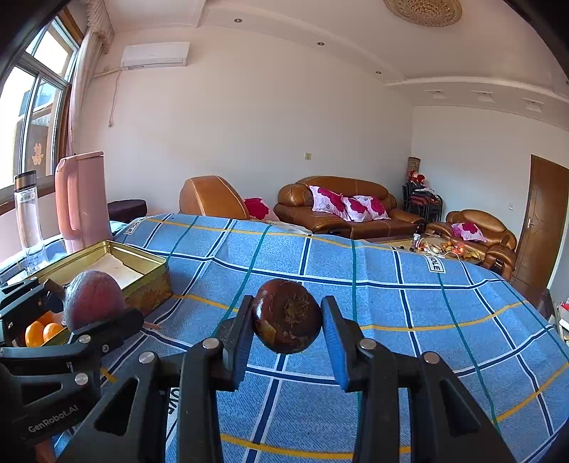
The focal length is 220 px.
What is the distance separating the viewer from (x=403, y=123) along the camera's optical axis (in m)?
3.371

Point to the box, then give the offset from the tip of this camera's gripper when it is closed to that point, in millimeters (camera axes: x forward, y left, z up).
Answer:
(149, 285), offset (102, 174, -13)

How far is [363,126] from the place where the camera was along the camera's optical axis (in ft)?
9.868

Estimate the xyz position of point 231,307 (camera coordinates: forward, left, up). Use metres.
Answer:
(0.266, 0.071, -0.079)

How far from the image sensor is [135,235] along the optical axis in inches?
15.07

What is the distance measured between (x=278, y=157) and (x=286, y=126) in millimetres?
443

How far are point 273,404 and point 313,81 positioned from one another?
3.318m

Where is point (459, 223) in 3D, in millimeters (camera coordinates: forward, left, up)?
(2576, -2644, 332)

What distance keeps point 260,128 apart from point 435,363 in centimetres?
276.7

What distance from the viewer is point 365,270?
31.7 centimetres

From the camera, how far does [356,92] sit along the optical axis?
2736 mm

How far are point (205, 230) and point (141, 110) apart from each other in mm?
2396

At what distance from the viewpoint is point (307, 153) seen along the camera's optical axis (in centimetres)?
276.4

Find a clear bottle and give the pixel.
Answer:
(27, 216)

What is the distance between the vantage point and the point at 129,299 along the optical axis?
19.7 cm

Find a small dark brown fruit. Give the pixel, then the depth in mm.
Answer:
(286,315), 104 mm

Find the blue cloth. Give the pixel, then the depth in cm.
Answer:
(391, 313), 25.9 cm

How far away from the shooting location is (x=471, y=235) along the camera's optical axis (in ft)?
7.201

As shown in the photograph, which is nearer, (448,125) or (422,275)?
(422,275)

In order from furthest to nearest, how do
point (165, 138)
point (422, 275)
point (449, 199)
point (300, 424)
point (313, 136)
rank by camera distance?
point (449, 199), point (313, 136), point (165, 138), point (422, 275), point (300, 424)

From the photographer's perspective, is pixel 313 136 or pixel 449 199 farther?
pixel 449 199
